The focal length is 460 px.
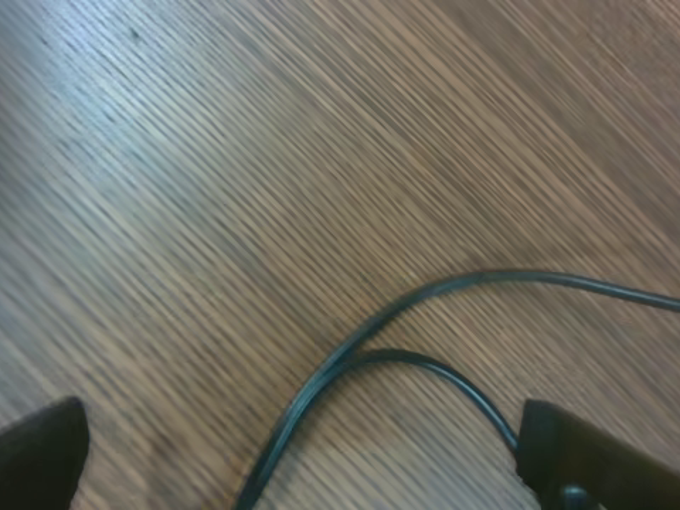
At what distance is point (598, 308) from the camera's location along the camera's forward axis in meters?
0.14

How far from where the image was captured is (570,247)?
146 mm

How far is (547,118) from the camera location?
14.9 cm

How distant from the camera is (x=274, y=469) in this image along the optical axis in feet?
0.40

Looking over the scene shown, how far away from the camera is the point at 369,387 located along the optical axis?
0.13m

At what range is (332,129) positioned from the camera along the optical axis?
0.450 ft

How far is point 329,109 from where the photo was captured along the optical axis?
0.14 m

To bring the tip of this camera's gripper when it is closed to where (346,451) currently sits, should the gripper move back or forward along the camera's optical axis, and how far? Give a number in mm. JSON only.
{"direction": "forward", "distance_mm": 33}

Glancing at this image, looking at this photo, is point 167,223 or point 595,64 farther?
point 595,64

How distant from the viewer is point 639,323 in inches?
5.77

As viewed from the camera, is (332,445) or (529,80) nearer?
(332,445)

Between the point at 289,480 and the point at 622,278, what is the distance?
0.384ft

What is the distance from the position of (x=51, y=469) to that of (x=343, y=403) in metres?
0.07

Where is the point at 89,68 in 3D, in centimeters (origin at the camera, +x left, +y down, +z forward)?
(7.2, -5.4, 12.7)

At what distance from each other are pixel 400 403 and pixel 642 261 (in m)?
0.09

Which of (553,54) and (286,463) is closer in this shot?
(286,463)

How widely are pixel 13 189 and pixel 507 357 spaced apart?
148mm

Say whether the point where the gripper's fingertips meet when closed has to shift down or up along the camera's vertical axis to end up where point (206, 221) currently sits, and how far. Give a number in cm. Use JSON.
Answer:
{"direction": "up", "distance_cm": 4.4}

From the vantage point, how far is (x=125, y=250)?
12.3 cm

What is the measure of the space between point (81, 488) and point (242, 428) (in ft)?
0.14

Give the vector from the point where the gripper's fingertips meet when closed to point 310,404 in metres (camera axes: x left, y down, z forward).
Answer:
(0.002, 0.007, 0.032)

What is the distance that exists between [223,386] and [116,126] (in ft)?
0.26

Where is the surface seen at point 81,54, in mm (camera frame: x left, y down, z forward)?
(75, -58, 127)

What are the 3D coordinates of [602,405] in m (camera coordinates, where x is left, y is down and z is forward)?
(-0.078, 0.045, 0.142)

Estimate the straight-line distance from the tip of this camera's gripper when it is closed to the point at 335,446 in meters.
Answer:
0.04
